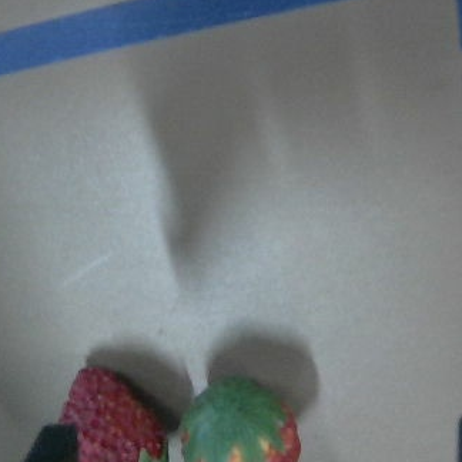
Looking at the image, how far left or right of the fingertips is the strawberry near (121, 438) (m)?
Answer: Left by 0.037 m
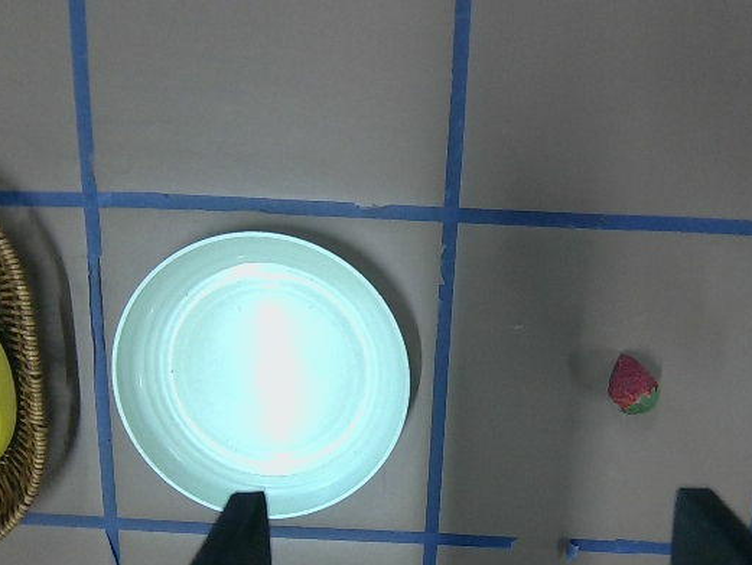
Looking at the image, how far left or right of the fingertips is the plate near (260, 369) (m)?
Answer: Left by 0.129 m
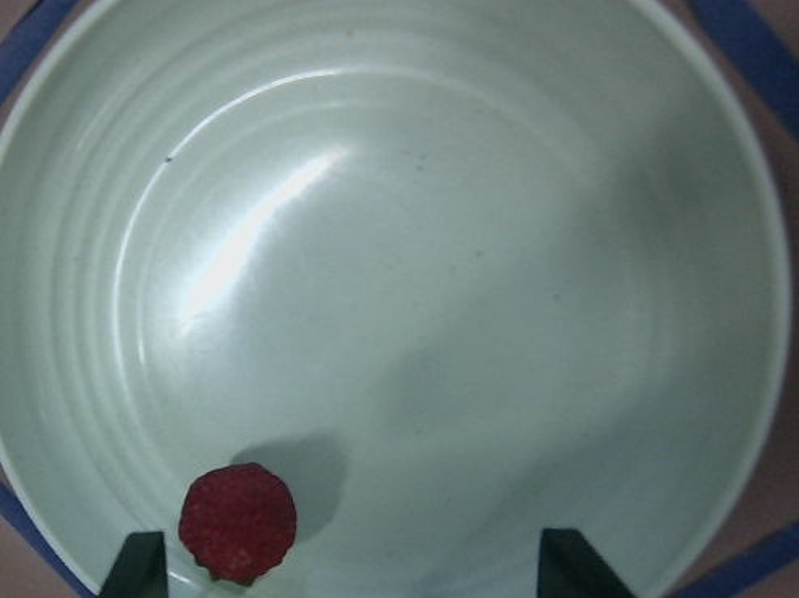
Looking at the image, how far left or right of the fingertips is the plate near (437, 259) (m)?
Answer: Right by 0.022 m
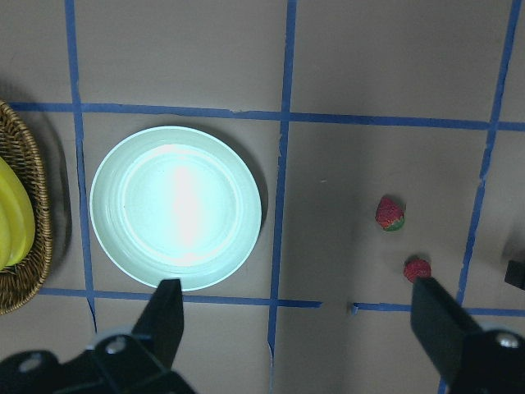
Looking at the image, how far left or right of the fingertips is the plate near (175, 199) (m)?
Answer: Left by 0.129 m
